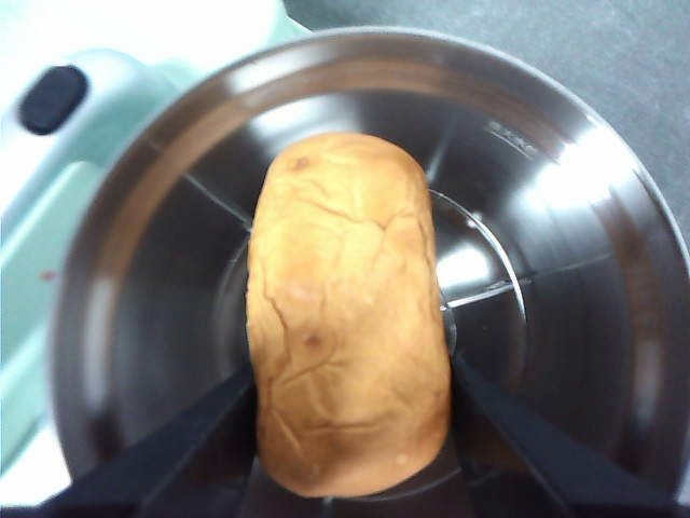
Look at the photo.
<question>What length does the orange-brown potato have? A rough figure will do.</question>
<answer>around 8cm</answer>
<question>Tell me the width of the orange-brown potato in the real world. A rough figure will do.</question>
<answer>around 4cm</answer>
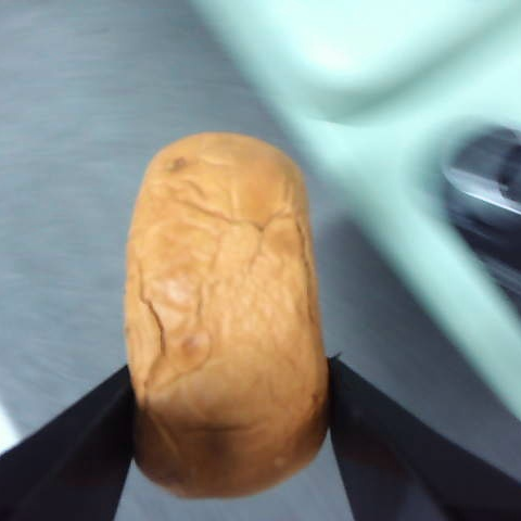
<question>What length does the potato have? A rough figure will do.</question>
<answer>around 8cm</answer>
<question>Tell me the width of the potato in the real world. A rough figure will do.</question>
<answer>around 4cm</answer>
